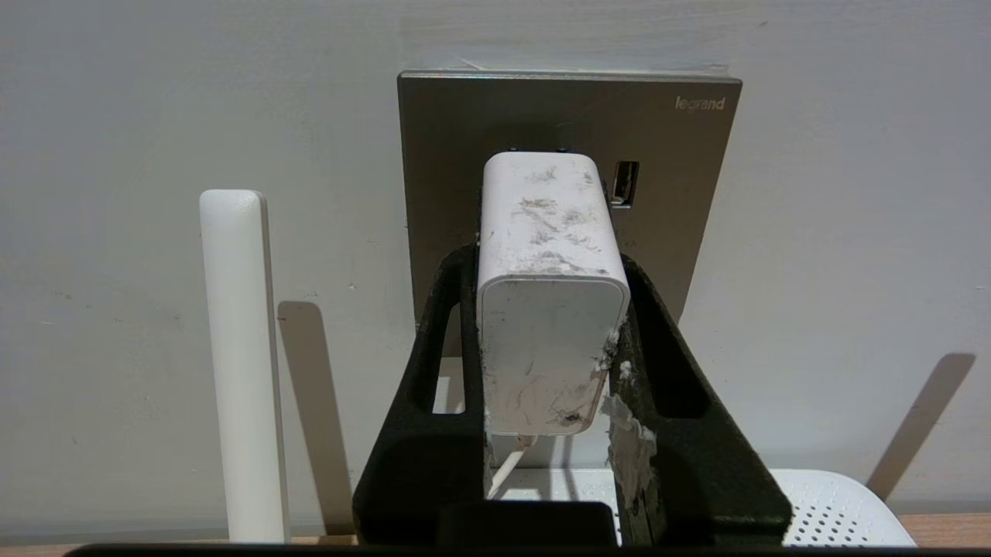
**In the real world, how wide is the white adapter? Reply in plain English.**
Roughly 2.9 centimeters.

**Check the length of the white adapter. Reply in plain English.**
close to 6.9 centimeters

**Let me know the depth of the white adapter. Reply in plain English.**
Looks like 9.6 centimeters.

